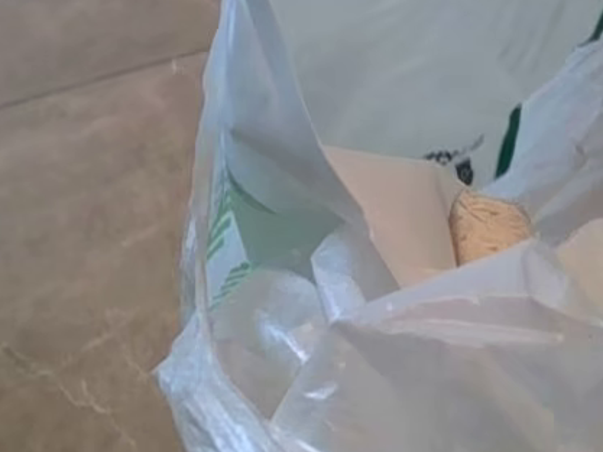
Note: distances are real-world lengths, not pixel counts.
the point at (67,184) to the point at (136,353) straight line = 19.0 centimetres
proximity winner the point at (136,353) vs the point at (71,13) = The point at (136,353)
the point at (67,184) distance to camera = 89.4 centimetres
